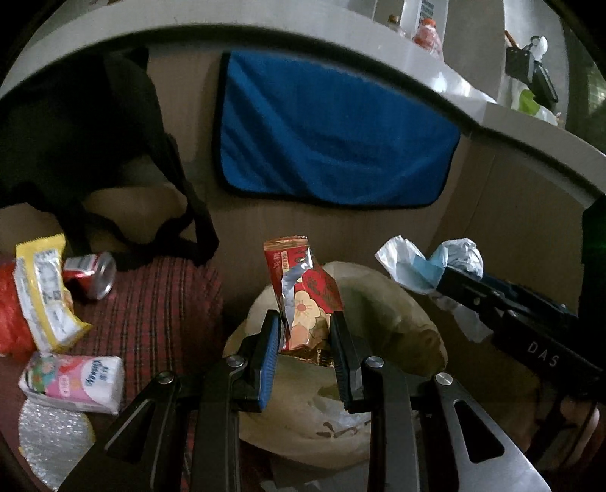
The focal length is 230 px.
Going straight from the red snack wrapper seen at (303, 291) to the blue towel seen at (333, 133) covers 0.20 m.
The segment joining the open cream trash bag seen at (402, 314) and the red cloth seen at (163, 299) has a length of 0.30 m.
The picture puts the red cloth seen at (163, 299) at a depth of 0.22 m.
